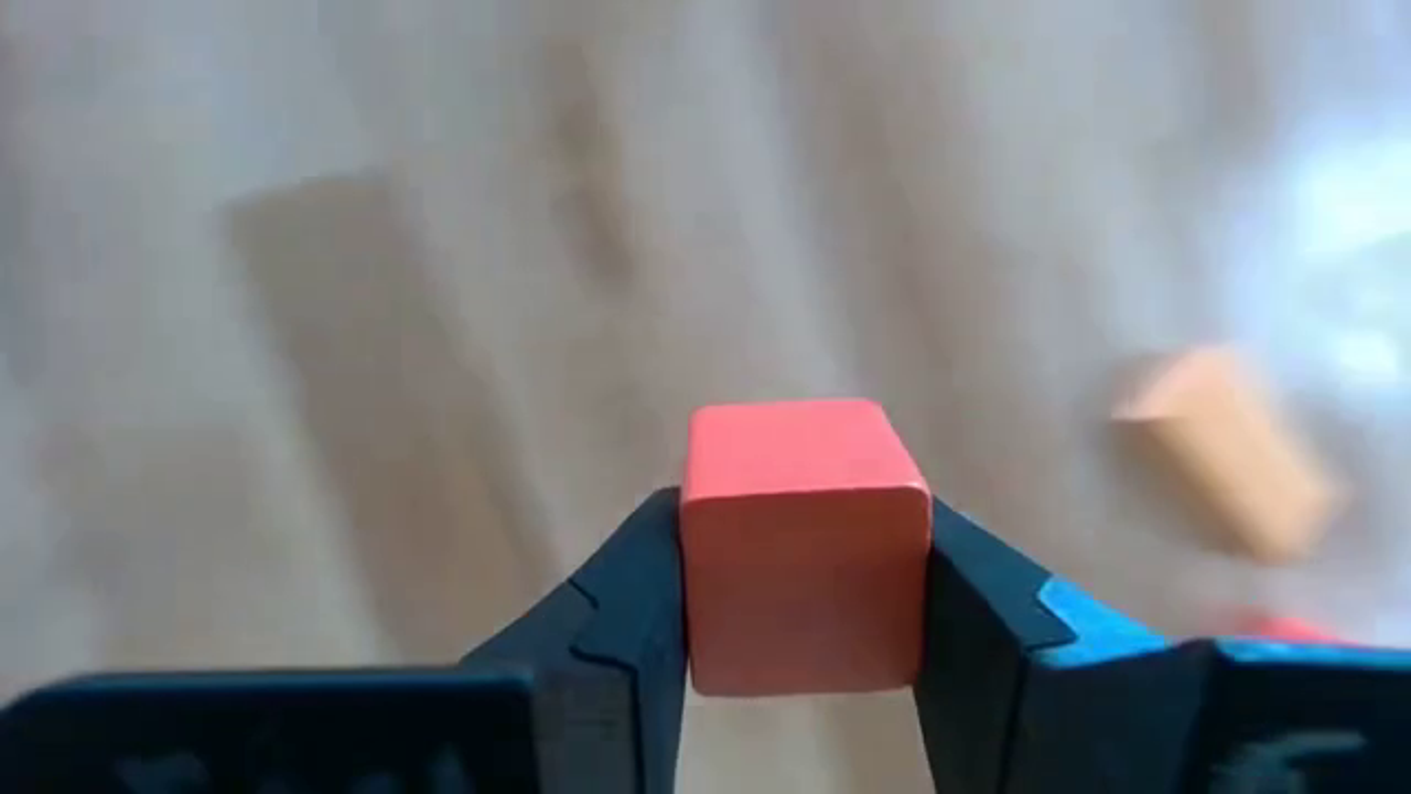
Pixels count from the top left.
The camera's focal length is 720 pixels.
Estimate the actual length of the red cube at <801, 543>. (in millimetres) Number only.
41
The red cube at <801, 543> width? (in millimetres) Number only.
29
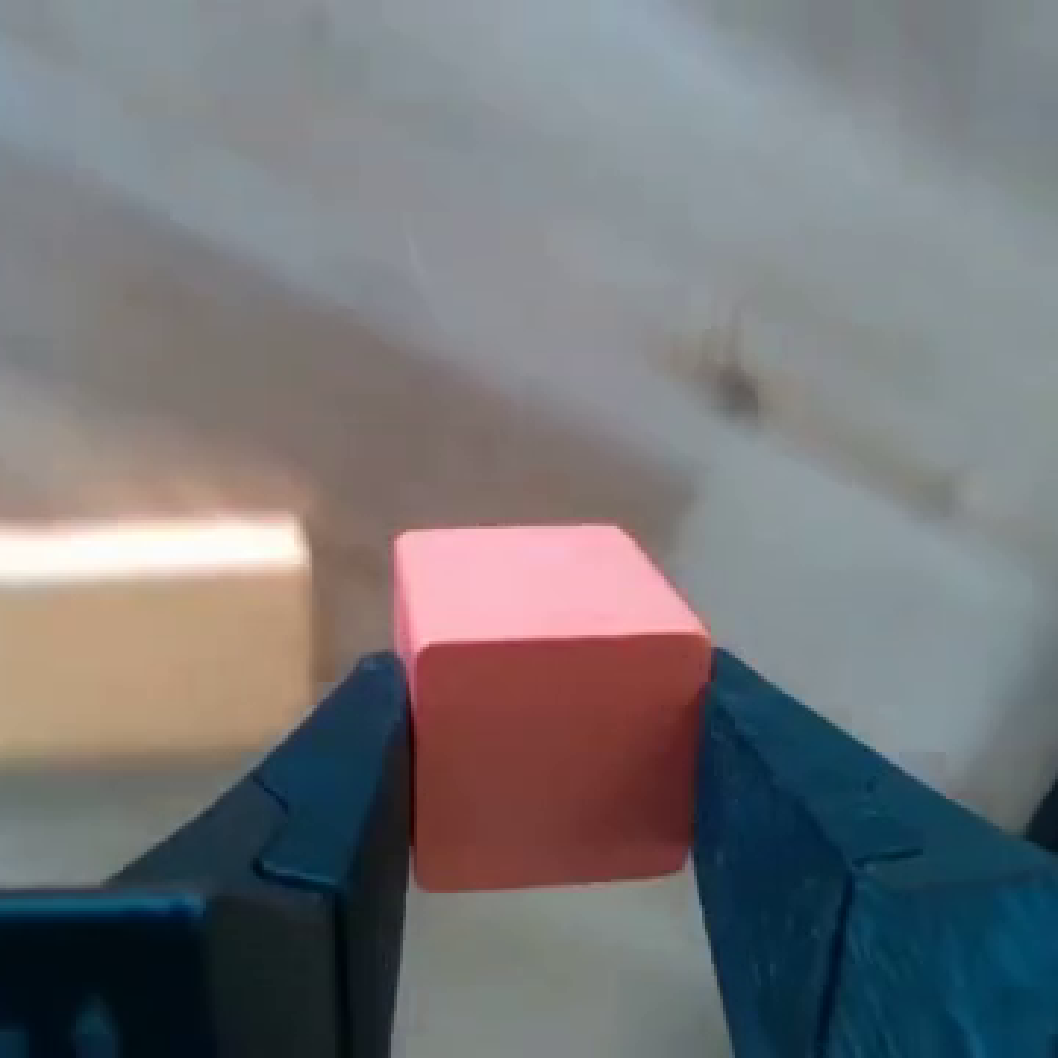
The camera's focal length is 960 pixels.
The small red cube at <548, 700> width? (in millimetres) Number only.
29
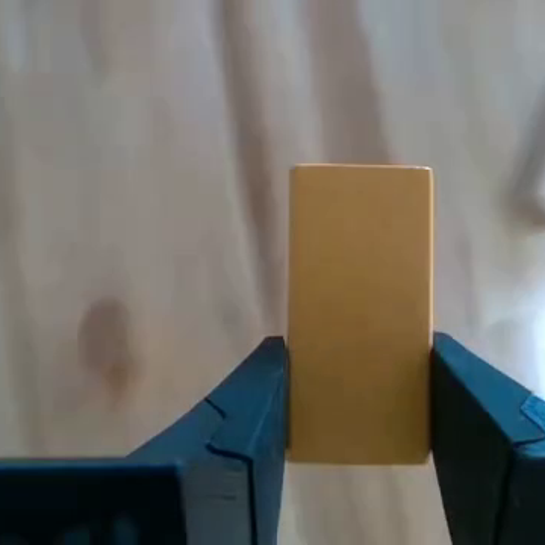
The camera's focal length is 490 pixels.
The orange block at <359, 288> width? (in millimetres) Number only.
29
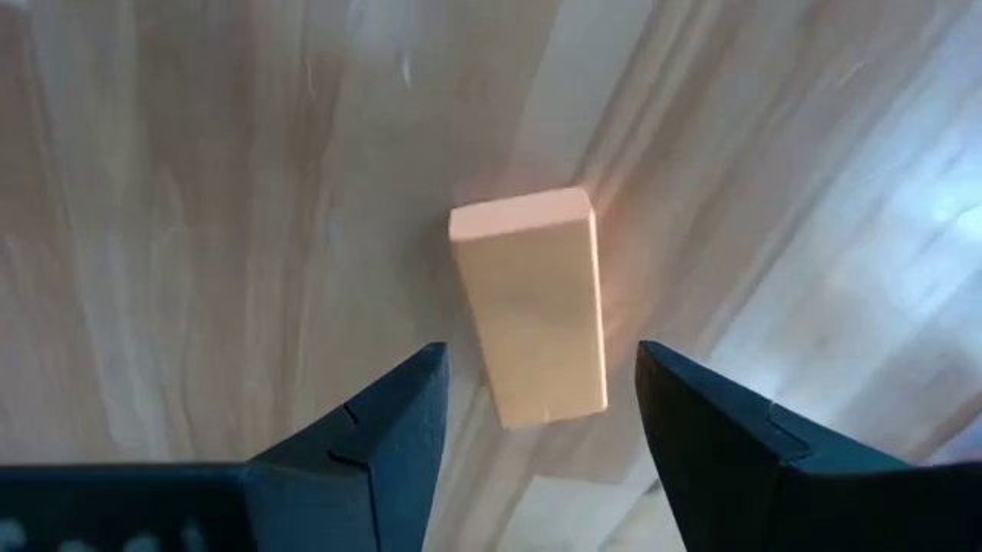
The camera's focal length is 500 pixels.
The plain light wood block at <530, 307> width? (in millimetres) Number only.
30
